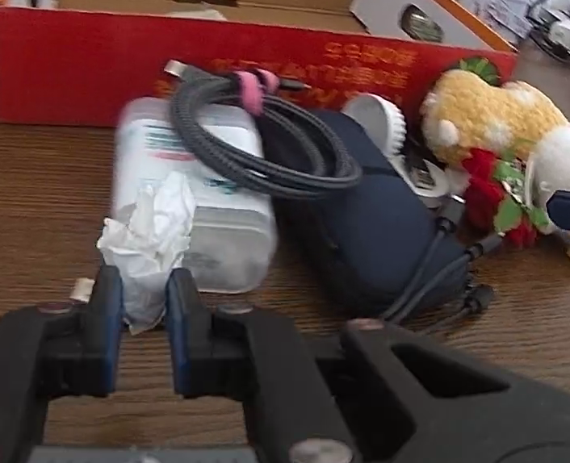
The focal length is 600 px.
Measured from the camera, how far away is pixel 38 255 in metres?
0.241

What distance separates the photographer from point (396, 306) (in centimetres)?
24.0

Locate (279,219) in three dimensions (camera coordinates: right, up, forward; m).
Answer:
(-0.003, 0.006, 0.297)

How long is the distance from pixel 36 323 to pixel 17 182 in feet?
0.684

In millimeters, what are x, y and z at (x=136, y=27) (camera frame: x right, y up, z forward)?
(-73, 102, 284)

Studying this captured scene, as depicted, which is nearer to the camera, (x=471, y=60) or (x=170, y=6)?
(x=471, y=60)

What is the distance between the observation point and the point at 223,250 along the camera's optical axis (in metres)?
0.236

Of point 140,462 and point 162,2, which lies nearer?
point 140,462

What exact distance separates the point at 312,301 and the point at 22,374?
195mm

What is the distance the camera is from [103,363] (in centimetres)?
9.0

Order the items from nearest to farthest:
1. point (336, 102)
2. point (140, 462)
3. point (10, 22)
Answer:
point (140, 462)
point (10, 22)
point (336, 102)

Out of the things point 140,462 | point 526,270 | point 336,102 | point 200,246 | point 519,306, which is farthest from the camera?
point 336,102

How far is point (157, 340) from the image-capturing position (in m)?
0.226

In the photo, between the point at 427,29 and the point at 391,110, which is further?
the point at 427,29

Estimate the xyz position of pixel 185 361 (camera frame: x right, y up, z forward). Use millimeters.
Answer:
(-15, -21, 95)

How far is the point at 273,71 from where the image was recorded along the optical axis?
327mm

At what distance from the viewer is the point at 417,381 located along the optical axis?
82 millimetres

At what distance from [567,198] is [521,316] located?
0.212 feet

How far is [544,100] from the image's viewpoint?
35.4 cm

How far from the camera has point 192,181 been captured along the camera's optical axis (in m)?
0.235

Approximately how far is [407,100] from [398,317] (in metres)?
0.176

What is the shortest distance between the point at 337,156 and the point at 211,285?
0.283ft

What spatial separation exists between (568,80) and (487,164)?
367 millimetres
